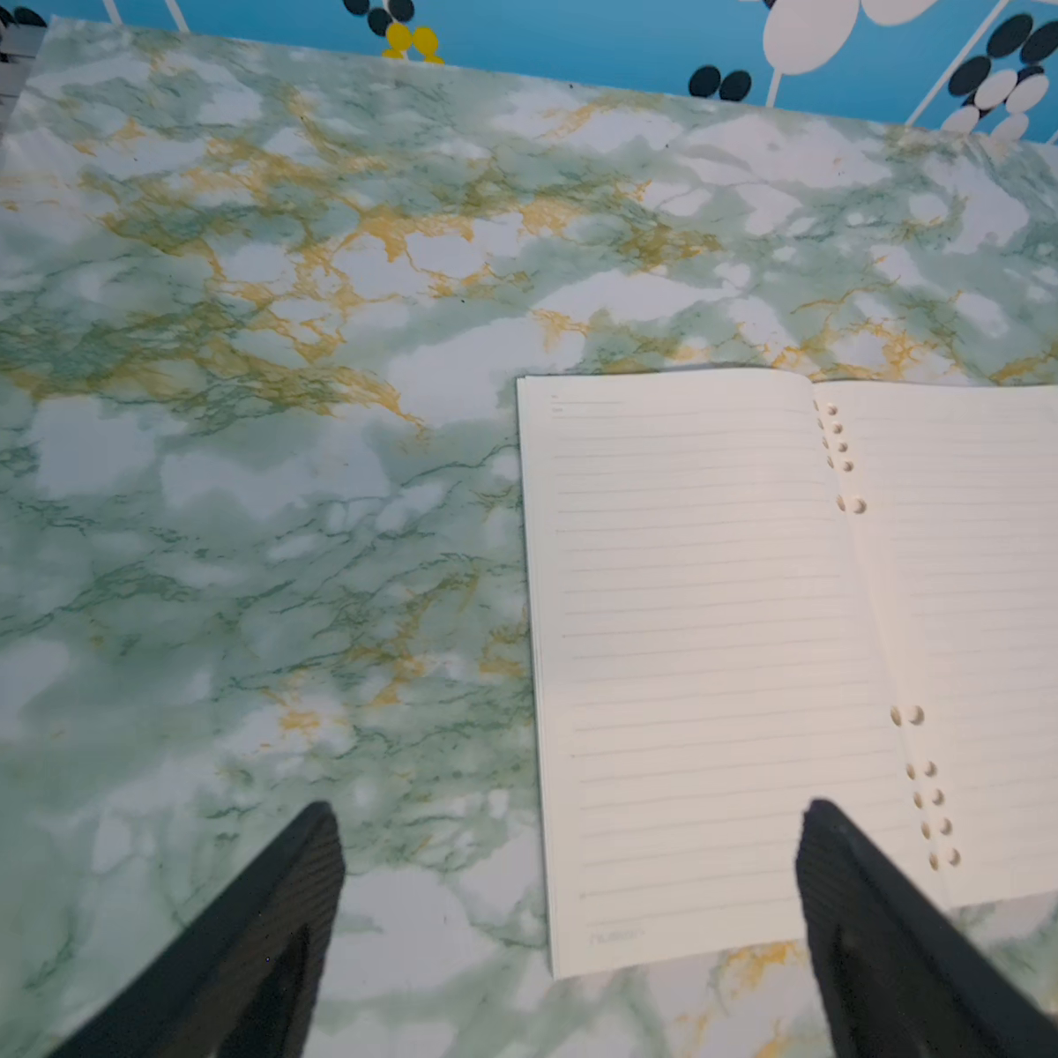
Prompt: To move the punched page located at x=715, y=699 toward the frame edge it is already nearest, should the wrist yaw left or right? Answer in JSON.
Response: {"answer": "left"}

Prompt: Between the notebook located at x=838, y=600 and the image centre, which has the larger pixel x-coordinate, the object or the centre? Answer in JSON.
Response: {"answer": "the object"}

Prompt: Turn this picture through a half turn: is the notebook then on the left or right of it? Answer in JSON.
Response: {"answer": "left"}

Prompt: Would a gripper entering from the right border of the photo reach the punched page sooner than one entering from the left border? Answer in JSON.
Response: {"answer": "yes"}

